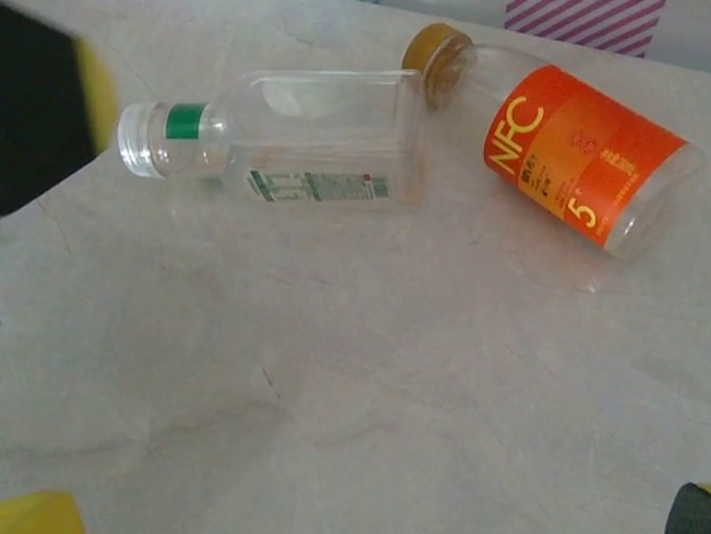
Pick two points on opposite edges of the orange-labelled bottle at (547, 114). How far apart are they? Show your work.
True span ≈ 5.5 cm
Edges: (507, 178), (572, 76)
Span in the image = √((572 − 507)² + (178 − 76)²) = 121 px
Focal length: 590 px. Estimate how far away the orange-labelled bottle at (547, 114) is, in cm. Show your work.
Depth = focal length × true span ÷ span in the image = 590 × 5.5 ÷ 121 = 26.8 cm
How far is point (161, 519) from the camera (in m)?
0.28
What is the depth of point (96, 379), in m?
0.31
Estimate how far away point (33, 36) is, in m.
0.16
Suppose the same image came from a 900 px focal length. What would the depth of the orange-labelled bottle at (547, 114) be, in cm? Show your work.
Depth = focal length × true span ÷ span in the image = 900 × 5.5 ÷ 121 = 40.9 cm
